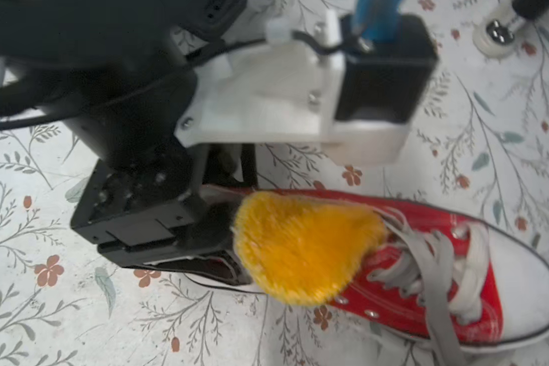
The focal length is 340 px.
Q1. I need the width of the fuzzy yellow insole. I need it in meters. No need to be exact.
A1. 0.06

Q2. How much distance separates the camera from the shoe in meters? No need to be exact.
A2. 0.18

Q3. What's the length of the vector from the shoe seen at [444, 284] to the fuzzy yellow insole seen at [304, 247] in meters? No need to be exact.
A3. 0.10

